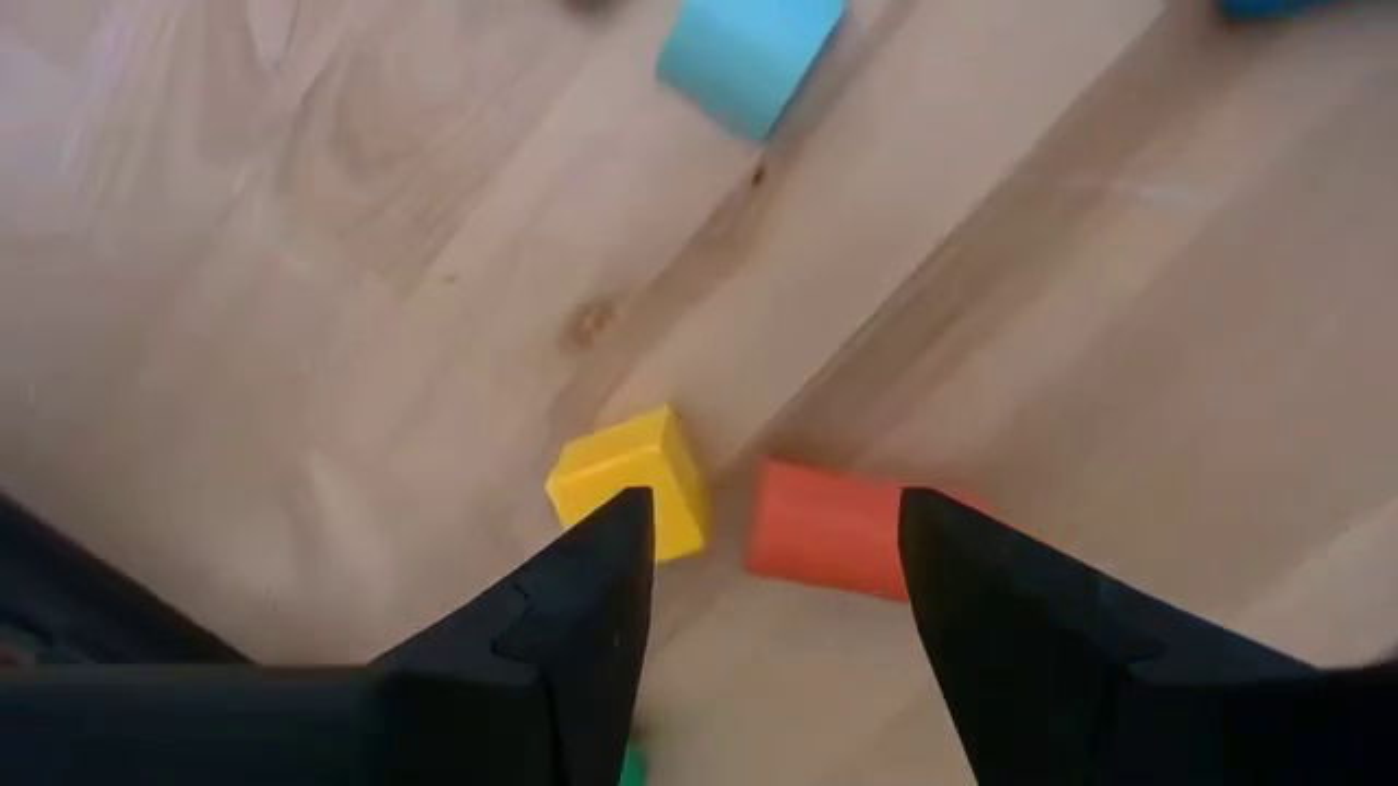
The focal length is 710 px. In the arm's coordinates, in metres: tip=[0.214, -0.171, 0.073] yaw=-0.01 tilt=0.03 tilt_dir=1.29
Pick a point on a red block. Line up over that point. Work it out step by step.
Red block: at (831, 527)
Spot straight below the gripper: (741, 375)
Error right in the picture ≈ 0.020 m
Error up in the picture ≈ -0.031 m
Picture right, in the arm's axes = (cos(yaw), sin(yaw)) = (cos(-0.01), sin(-0.01)) = (1.000, -0.010)
Picture up, in the arm's axes = (-sin(yaw), cos(yaw)) = (0.010, 1.000)
Move = error right × picture right + error up × picture up = 0.020 × (1.000, -0.010) + (-0.031) × (0.010, 1.000) = (0.020, -0.031) m
Goal = tip + move = (0.214, -0.171) + (0.020, -0.031) = (0.234, -0.202) m
Length of the move = √(0.020² + (-0.031)²) = 0.037 m
Lined up before the move (within 0.02 m)? 0.037 ≥ 0.02, so no
